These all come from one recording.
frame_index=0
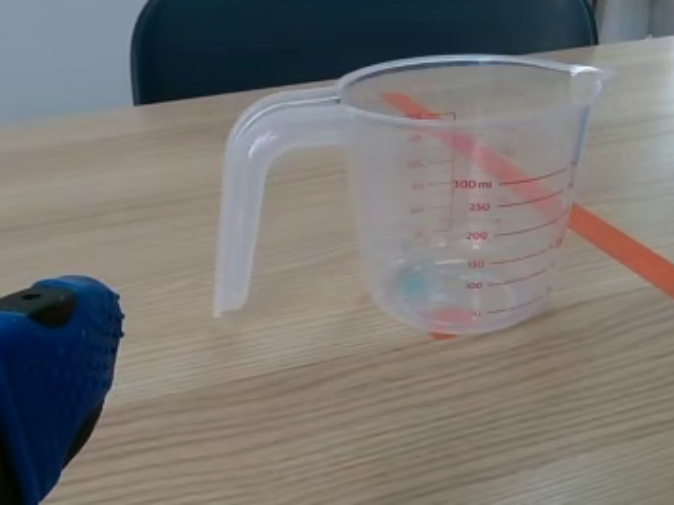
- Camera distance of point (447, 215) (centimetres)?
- Around 25.0 cm.
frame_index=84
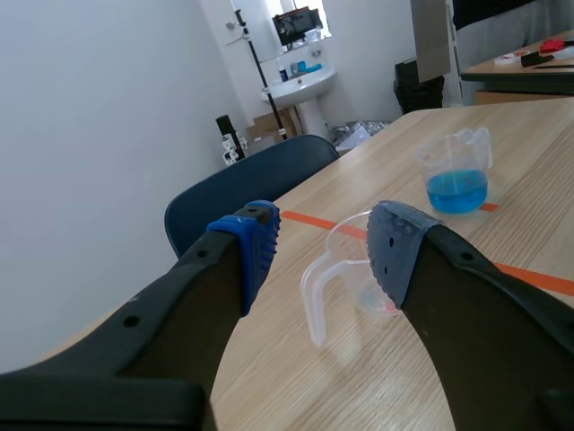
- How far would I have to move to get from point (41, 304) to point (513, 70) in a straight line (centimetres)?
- Around 204.6 cm.
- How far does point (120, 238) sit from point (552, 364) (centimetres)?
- Around 190.3 cm.
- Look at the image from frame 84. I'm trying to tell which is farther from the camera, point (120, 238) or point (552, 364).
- Point (120, 238).
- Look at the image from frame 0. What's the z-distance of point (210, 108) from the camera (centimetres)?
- Around 58.4 cm.
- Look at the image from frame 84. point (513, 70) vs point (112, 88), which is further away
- Point (112, 88).
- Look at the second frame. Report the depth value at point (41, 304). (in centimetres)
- Around 150.1 cm.
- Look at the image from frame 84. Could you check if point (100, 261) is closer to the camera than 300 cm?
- Yep.
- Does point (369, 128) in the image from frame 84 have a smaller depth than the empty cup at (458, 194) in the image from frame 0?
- Nope.
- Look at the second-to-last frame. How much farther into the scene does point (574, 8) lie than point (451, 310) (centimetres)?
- Around 44.8 cm.
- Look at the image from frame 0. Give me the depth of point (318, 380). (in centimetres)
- Around 25.9 cm.
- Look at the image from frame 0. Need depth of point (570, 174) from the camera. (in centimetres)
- Around 25.9 cm.
